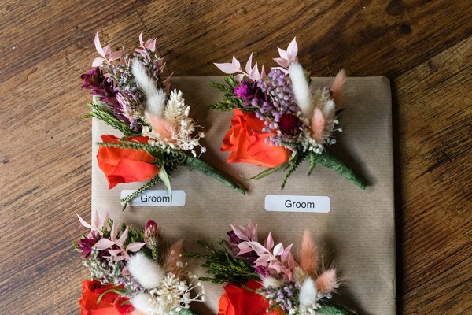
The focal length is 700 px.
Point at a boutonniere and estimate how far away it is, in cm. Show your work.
Location: (142, 120)
Opposite edges: (97, 31), (171, 190)
Span in the image = sqrt((171 - 97)^2 + (190 - 31)^2) = 175 px
Real span: about 10.7 cm
Distance from the camera = focal length * real span / span in the image = 700 * 10.7 / 175 = 42.8 cm
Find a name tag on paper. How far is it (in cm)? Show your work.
Location: (156, 198)
Opposite edges: (121, 197), (185, 199)
Span in the image = sqrt((185 - 121)^2 + (199 - 197)^2) = 64 px
Real span: about 4.1 cm
Distance from the camera = focal length * real span / span in the image = 700 * 4.1 / 64 = 44.8 cm
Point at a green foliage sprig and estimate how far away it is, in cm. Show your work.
Location: (224, 265)
Opposite edges: (185, 253), (259, 279)
Span in the image = sqrt((259 - 185)^2 + (279 - 253)^2) = 78 px
Real span: about 4.9 cm
Distance from the camera = focal length * real span / span in the image = 700 * 4.9 / 78 = 44.0 cm
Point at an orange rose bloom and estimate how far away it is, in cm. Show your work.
Location: (252, 142)
Opposite edges: (230, 127), (282, 163)
Span in the image = sqrt((282 - 230)^2 + (163 - 127)^2) = 63 px
Real span: about 3.8 cm
Distance from the camera = focal length * real span / span in the image = 700 * 3.8 / 63 = 42.2 cm
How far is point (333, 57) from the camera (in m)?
0.459
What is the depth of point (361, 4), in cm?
46.0
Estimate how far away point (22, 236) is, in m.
0.468
